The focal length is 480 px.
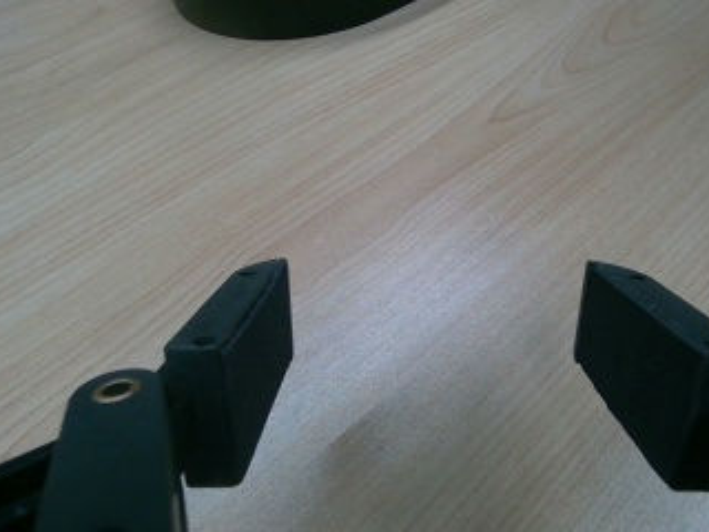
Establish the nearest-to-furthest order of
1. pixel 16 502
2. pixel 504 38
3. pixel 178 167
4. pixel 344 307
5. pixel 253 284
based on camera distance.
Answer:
1. pixel 16 502
2. pixel 253 284
3. pixel 344 307
4. pixel 178 167
5. pixel 504 38

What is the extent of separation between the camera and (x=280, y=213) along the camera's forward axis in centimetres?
16.9

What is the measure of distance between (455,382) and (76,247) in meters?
0.135

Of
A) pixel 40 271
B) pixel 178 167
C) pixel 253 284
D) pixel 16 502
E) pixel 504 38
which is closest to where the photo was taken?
pixel 16 502

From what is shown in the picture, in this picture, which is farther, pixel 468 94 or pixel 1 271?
pixel 468 94

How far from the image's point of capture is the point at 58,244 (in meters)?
0.172

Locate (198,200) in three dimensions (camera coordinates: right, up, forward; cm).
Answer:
(-5.6, 2.4, 17.8)

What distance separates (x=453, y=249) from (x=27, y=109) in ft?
0.661

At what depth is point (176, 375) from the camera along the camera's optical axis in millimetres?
70

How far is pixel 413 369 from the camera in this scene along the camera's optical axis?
5.10 inches

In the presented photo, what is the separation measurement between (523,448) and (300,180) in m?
0.116

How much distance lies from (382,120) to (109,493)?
0.552 ft

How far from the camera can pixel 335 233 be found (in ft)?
0.529

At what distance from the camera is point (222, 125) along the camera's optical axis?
0.203 meters

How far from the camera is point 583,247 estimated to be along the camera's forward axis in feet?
0.477

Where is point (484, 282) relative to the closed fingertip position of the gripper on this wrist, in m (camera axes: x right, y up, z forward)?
(0.021, 0.003, 0.030)

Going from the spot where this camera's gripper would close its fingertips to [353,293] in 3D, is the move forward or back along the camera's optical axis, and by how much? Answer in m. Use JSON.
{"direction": "forward", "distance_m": 0.034}

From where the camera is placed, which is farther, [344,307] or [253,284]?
[344,307]

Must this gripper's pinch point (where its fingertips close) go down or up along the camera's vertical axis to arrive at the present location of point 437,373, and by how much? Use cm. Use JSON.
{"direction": "down", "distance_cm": 2.1}

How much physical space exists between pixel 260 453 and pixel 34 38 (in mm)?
262

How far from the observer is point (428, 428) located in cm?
11.9

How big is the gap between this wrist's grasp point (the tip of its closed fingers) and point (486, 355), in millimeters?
30

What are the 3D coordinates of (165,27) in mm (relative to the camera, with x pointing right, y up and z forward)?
(-98, 124, 256)

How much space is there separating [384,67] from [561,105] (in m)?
0.079

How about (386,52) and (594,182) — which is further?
(386,52)

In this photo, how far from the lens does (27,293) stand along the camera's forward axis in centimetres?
16.1

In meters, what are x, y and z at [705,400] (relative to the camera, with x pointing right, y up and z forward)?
(0.049, -0.019, 0.063)
